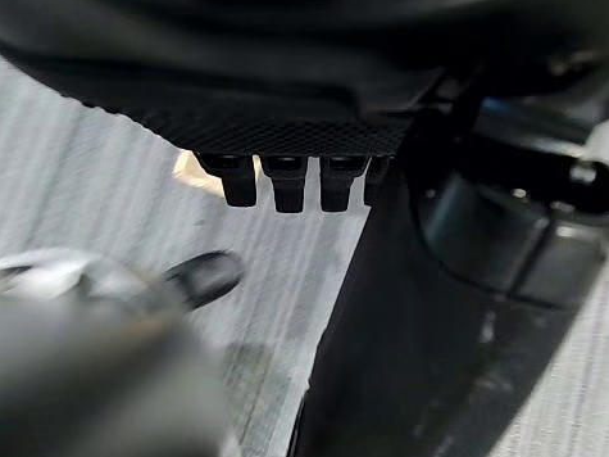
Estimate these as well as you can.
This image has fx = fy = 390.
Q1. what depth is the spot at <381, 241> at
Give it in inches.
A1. The spot at <381, 241> sits about 2.4 inches away.

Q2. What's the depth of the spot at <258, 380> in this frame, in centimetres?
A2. I'd estimate 58.5 centimetres.

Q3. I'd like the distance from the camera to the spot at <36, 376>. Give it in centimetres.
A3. It's about 11.7 centimetres away.

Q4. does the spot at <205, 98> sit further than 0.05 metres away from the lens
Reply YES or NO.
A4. YES.

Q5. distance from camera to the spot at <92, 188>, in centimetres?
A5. The camera is 58.7 centimetres from the spot at <92, 188>.

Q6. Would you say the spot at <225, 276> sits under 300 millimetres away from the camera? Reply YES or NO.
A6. NO.

